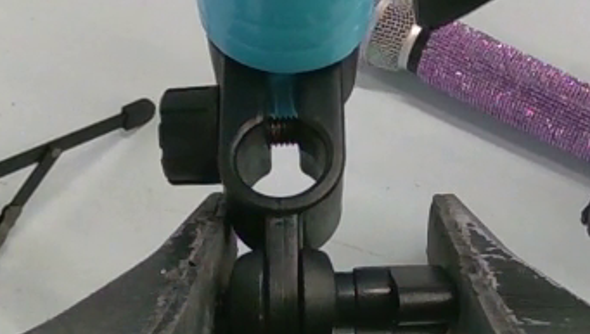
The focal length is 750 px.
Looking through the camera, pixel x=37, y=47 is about 503 mm away.
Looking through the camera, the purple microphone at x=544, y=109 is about 391 mm away.
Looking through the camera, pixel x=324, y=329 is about 113 mm away.
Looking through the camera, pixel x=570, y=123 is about 385 mm away.
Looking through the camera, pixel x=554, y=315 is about 85 mm away.
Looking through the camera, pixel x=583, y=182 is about 400 mm away.
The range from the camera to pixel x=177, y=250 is 113 mm.
